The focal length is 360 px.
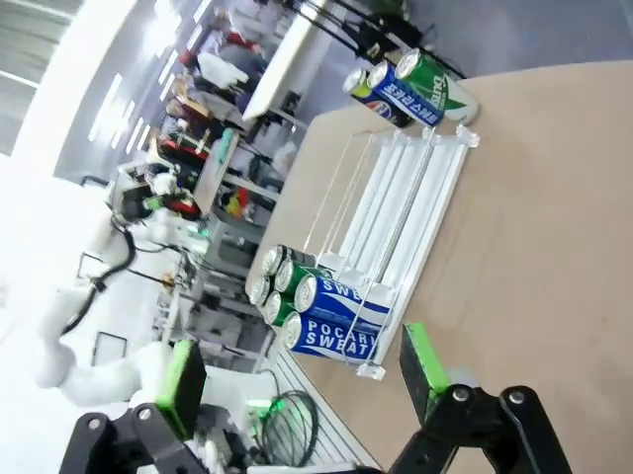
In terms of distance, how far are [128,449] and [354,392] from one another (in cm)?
47.2

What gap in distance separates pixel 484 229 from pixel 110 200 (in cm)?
85.3

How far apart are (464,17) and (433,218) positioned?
93.01 inches

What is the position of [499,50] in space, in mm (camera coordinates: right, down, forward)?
(1041, -1109, 1657)

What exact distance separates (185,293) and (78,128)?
2.606 m

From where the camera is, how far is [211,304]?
2686 mm

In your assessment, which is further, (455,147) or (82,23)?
(82,23)

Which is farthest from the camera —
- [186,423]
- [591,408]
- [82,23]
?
[82,23]

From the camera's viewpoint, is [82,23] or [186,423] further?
[82,23]

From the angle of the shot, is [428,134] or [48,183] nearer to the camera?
[428,134]

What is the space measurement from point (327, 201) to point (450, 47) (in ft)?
6.441

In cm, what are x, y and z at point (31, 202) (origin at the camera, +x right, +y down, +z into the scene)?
(-306.2, -45.1, 296.7)

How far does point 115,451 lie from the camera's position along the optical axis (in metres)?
0.092

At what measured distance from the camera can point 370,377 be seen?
505 millimetres

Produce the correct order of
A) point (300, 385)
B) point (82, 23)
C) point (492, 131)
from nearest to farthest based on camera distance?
1. point (492, 131)
2. point (300, 385)
3. point (82, 23)

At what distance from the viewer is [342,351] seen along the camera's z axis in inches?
18.47

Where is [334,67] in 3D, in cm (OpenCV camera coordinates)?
(18.1, -184.7, 343.2)

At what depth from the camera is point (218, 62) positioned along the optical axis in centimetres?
362.8

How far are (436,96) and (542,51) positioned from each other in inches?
60.65

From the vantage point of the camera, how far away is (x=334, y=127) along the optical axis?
0.926 meters

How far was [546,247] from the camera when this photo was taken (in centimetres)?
33.4

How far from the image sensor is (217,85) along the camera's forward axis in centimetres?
381.8

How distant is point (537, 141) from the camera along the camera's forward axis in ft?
1.240
